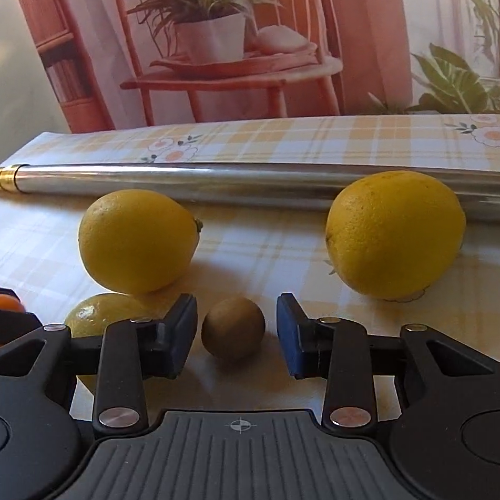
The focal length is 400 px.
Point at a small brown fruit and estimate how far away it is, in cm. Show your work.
Pixel: (234, 323)
Edges: (233, 297), (233, 360)
Size in pixels = 360 - 297 = 63 px
Real size ≈ 2.6 cm
Distance = focal length × real size / size in pixels = 400 × 2.6 / 63 = 16.5 cm
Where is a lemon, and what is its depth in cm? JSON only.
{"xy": [395, 225], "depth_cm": 13.9}
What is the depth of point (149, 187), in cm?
26.8
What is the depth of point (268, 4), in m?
0.562
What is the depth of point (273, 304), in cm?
18.2
